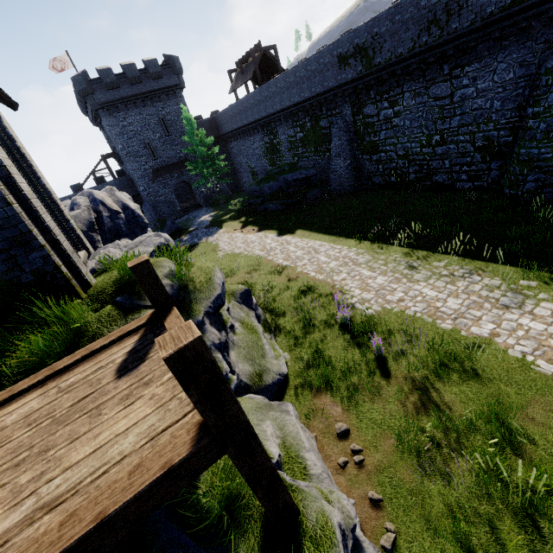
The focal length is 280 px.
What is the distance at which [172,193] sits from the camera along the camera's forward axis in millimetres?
36719

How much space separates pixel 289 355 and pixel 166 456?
6459 mm

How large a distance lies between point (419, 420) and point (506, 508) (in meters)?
1.77

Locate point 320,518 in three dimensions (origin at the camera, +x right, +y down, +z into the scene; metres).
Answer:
(0.60, 3.27, 3.73)

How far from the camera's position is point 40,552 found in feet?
7.10

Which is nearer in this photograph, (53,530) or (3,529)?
(53,530)

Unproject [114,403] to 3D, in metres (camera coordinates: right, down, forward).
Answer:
(-2.04, 1.61, 3.49)

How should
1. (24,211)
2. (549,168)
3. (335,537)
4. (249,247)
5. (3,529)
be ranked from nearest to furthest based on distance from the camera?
(3,529), (335,537), (24,211), (549,168), (249,247)

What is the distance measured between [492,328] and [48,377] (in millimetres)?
9924

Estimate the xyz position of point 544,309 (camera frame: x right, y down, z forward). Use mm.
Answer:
(7315, 907, 7539)

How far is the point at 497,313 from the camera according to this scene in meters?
7.93

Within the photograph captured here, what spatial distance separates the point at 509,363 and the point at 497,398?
1094mm

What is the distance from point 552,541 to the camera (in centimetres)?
404

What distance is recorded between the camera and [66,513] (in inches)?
96.8

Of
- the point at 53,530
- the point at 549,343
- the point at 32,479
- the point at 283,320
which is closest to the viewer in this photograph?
the point at 53,530

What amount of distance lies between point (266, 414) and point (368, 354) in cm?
360

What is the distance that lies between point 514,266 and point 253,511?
10644 mm

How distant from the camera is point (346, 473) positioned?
18.2ft

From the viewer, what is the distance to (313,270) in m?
13.2

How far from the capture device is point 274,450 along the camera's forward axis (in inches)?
191

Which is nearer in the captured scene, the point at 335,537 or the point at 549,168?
the point at 335,537

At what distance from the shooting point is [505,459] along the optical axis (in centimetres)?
474

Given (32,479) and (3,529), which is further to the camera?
(32,479)
